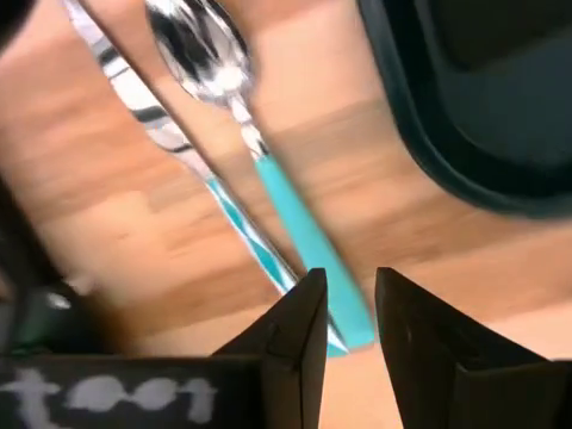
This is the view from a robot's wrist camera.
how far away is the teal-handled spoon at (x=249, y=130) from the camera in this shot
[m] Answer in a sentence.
By my estimate, the teal-handled spoon at (x=249, y=130) is 0.188 m from the camera.
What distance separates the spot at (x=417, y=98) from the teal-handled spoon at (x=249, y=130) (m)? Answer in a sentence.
The distance of the spot at (x=417, y=98) from the teal-handled spoon at (x=249, y=130) is about 0.079 m.
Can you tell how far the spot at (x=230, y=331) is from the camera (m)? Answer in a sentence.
The distance from the camera to the spot at (x=230, y=331) is 0.233 m.
